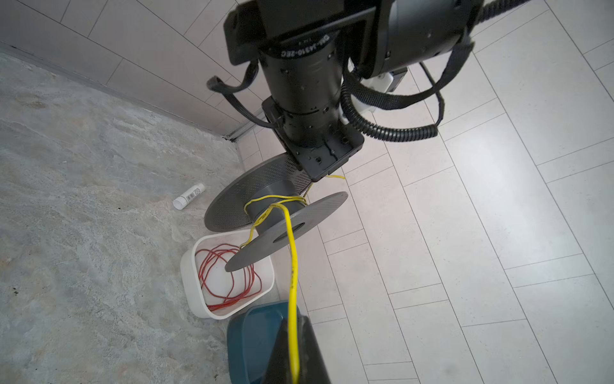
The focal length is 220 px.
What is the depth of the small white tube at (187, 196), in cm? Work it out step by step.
Real size ≈ 8.8 cm
Edge pixels: (175, 207), (202, 183)
Size in pixels = sqrt((202 - 175)^2 + (207 - 183)^2) = 36 px
Distance = focal length * real size / size in pixels = 220 * 8.8 / 36 = 53.8 cm
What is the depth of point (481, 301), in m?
0.49
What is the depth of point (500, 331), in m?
0.47
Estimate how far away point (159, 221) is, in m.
0.46
